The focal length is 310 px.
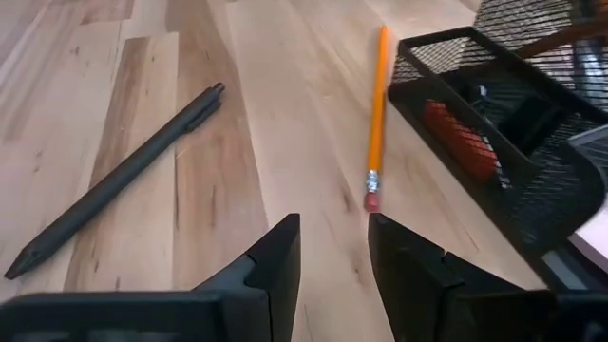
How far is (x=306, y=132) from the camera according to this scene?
18.2cm

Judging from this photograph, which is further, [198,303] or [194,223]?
[194,223]

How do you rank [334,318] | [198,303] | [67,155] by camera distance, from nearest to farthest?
1. [198,303]
2. [334,318]
3. [67,155]

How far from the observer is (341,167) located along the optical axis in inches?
6.48

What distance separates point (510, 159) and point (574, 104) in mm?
50

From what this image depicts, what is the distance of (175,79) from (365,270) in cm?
18.4

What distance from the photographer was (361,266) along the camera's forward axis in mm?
130

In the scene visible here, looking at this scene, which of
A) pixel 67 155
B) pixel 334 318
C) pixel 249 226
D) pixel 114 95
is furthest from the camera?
pixel 114 95

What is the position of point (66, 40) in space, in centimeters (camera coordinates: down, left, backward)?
(-11.1, 20.4, -25.7)

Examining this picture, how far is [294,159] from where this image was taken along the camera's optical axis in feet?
0.554

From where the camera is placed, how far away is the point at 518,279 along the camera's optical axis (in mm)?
125

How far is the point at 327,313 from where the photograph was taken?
0.118 m

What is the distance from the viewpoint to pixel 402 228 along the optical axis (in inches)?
3.60

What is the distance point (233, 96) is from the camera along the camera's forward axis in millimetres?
205

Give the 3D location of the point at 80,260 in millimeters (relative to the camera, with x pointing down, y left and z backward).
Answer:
(38, 99, -132)

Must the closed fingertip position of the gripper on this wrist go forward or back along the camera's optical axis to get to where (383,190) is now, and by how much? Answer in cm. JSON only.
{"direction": "forward", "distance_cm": 4.6}

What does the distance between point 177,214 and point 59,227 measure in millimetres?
51

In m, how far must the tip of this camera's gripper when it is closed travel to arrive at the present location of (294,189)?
0.051

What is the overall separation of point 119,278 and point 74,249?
0.093 feet

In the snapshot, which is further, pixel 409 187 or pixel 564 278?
pixel 409 187

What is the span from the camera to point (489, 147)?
0.134 metres

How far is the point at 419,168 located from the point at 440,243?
0.143 feet

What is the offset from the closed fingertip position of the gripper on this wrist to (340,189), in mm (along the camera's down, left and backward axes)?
(-10, -5, -46)

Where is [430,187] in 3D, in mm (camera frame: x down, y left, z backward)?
(8, -61, -156)

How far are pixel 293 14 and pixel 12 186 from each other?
24.1 cm

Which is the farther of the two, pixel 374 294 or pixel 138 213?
pixel 138 213

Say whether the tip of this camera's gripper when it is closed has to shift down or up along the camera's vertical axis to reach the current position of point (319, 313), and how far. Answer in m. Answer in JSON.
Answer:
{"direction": "down", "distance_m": 0.035}
